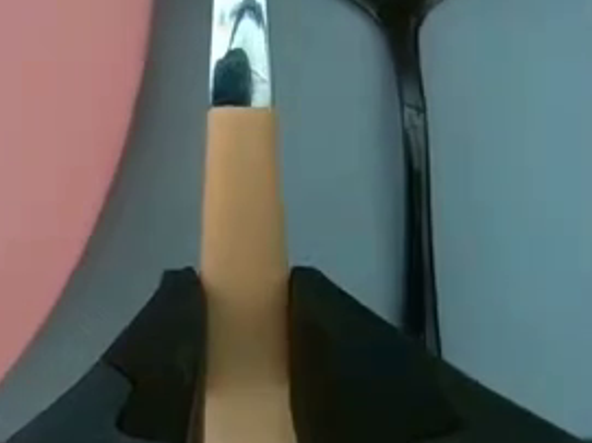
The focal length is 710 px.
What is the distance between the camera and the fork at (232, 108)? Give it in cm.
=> The depth of the fork at (232, 108) is 10.1 cm.
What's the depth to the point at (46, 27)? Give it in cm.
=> Looking through the camera, the point at (46, 27) is about 12.0 cm away.
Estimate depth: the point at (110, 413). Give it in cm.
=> The point at (110, 413) has a depth from the camera of 6.3 cm.
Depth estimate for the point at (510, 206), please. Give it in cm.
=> The point at (510, 206) is at a depth of 15.2 cm.
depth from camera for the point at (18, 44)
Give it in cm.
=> Along the camera's viewing axis, the point at (18, 44) is 12.1 cm out.
